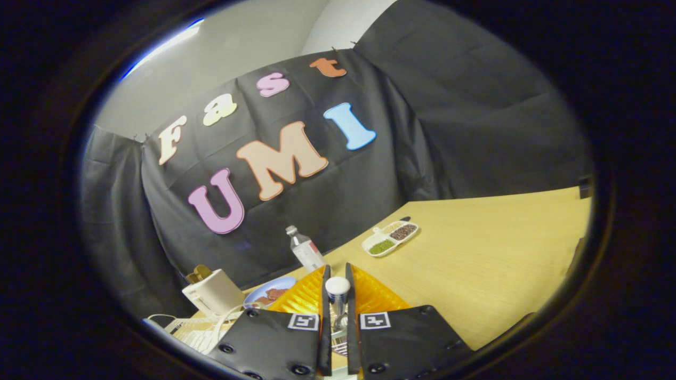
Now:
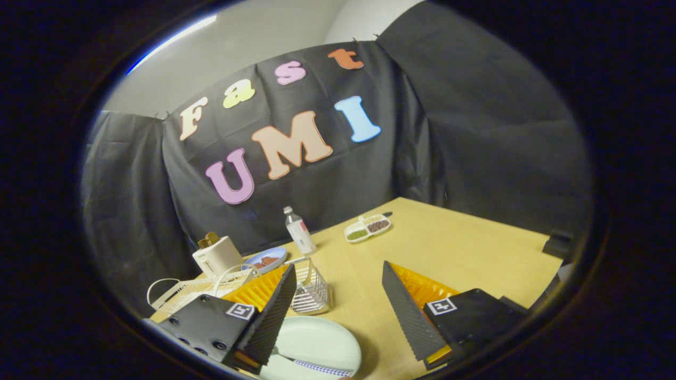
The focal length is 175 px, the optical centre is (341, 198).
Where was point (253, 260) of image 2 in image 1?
[256, 294]
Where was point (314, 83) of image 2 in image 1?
[299, 93]
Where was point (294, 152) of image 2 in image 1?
[285, 167]
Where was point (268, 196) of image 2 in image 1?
[261, 222]
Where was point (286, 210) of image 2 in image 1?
[289, 231]
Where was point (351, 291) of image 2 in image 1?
hidden
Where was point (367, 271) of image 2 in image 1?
[420, 284]
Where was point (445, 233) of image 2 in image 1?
[486, 221]
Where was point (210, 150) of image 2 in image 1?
[191, 173]
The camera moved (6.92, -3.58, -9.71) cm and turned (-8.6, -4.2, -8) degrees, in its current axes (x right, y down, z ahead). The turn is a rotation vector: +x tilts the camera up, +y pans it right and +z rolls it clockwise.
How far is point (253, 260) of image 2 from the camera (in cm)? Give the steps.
Match in image 1: (256, 294)
Lens distortion: too large to triangulate
Estimated depth: about 58.7 cm
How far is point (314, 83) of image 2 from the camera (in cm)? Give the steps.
Match in image 1: (299, 93)
Lens distortion: too large to triangulate
Estimated depth: about 76.7 cm
